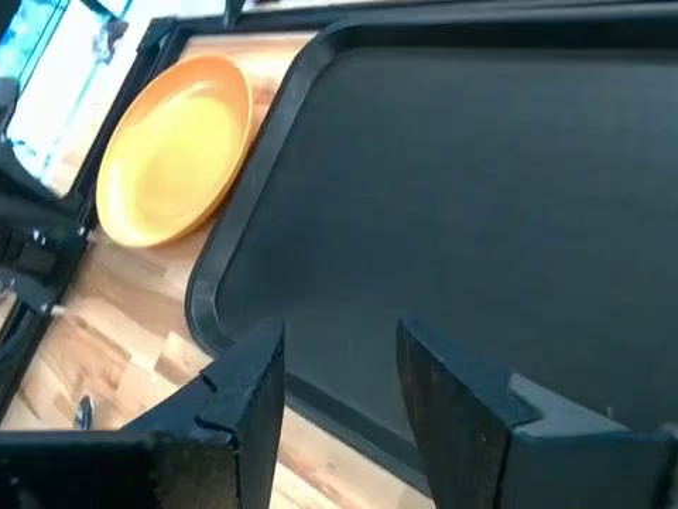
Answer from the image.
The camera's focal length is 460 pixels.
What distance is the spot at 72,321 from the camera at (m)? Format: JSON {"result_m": 0.554}
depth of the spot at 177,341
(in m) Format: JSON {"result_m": 0.459}
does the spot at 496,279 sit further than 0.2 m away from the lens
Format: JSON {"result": true}
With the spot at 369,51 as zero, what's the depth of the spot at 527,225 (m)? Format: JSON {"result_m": -0.126}
